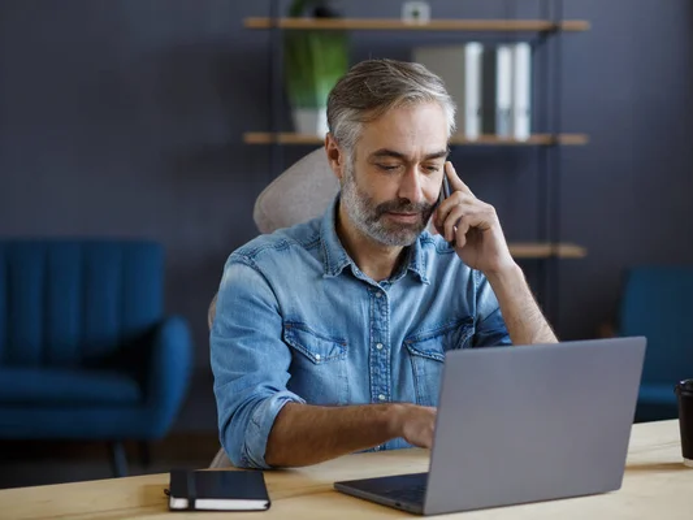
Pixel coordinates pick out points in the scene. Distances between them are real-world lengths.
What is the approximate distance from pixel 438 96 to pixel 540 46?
2.92 meters

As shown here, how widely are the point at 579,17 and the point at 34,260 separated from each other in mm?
2294

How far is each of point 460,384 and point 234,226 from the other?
11.8ft

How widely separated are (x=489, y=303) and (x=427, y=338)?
0.50 feet

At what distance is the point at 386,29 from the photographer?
4.74 meters

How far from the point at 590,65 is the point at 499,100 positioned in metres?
0.61

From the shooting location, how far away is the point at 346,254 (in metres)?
2.01

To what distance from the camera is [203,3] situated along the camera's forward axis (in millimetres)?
4796

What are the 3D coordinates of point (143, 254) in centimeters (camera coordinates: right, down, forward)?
(-74, -2, 451)

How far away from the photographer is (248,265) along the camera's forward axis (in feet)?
6.40

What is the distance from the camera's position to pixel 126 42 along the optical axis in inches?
190

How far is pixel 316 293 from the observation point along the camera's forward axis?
6.51 feet

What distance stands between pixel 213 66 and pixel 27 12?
76 cm

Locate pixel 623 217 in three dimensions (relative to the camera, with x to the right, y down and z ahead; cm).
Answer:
(110, -17, 486)

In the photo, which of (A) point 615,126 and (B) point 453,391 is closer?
(B) point 453,391

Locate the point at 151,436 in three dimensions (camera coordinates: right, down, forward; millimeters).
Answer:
(-647, 585, 4074)

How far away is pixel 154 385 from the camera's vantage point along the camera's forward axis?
4070 millimetres

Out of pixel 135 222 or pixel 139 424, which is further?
pixel 135 222

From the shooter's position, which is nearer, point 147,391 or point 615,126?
point 147,391

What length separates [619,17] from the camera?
15.8 feet

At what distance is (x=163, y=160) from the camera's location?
484 cm

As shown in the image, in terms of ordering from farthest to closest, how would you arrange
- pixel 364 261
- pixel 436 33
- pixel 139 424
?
1. pixel 436 33
2. pixel 139 424
3. pixel 364 261

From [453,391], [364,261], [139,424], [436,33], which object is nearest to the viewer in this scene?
[453,391]
